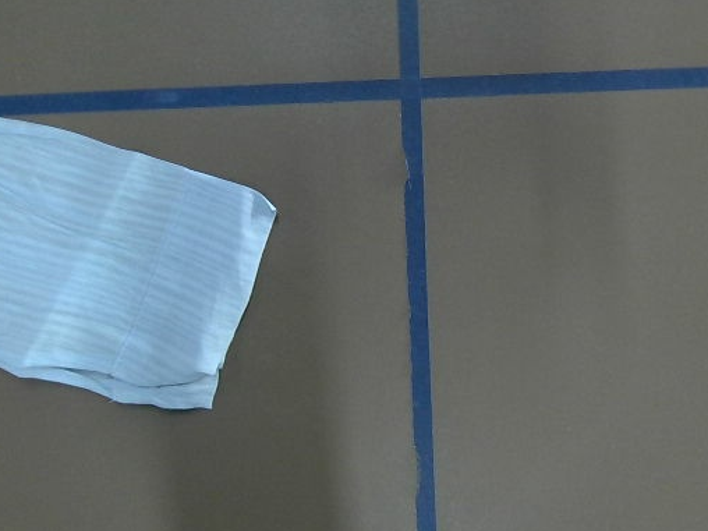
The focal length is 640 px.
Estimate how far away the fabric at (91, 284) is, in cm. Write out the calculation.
True size ≈ 12.2 cm
Edge pixels: (62, 382), (132, 152)
Size in pixels = √((132 - 62)² + (382 - 152)²) = 240 px
Depth = focal length · true size / size in pixels = 640 · 12.2 / 240 = 32.5 cm
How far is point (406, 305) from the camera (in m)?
0.33
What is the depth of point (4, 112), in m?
0.32
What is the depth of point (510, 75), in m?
0.32
